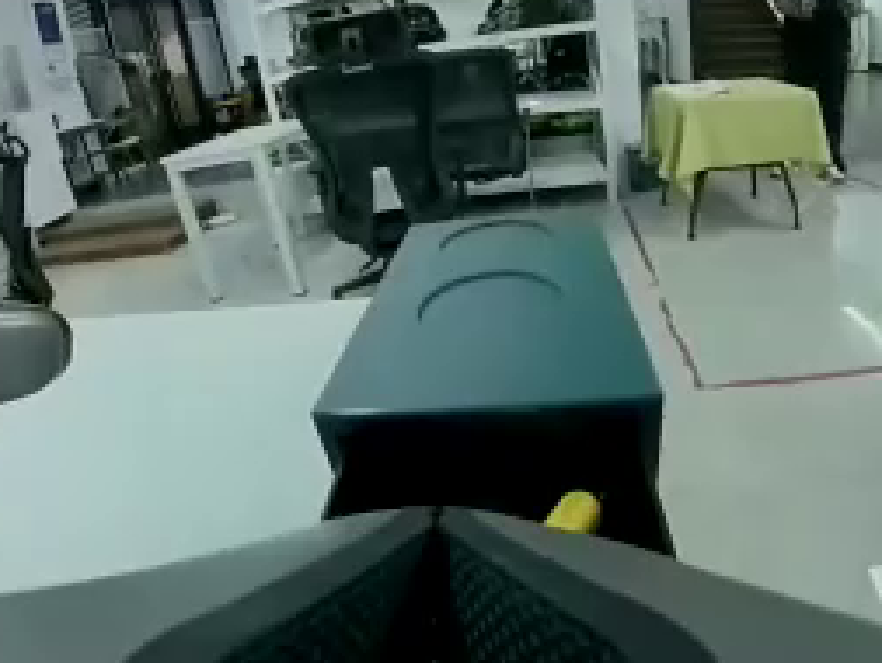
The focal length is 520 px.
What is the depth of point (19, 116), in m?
3.96
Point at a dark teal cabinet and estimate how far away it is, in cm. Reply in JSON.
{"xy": [496, 326], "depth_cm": 27.1}
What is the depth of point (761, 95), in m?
2.03
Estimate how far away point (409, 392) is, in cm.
23.1
